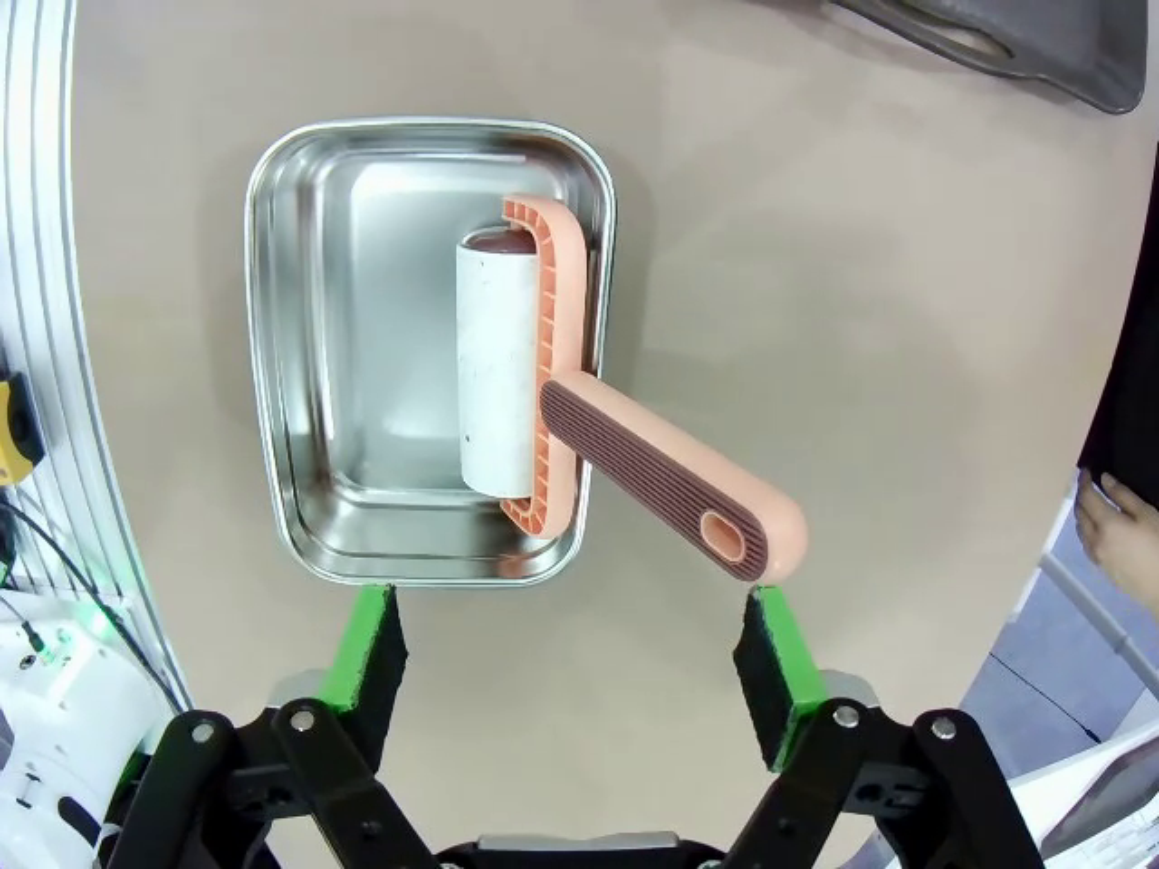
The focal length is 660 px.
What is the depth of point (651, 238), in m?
0.270
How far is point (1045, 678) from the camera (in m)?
1.734
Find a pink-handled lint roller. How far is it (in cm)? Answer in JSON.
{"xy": [526, 384], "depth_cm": 24.0}
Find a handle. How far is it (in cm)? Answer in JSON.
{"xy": [727, 511], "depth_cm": 16.0}
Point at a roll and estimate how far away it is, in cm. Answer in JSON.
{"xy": [497, 263], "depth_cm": 22.3}
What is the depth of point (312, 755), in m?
0.082
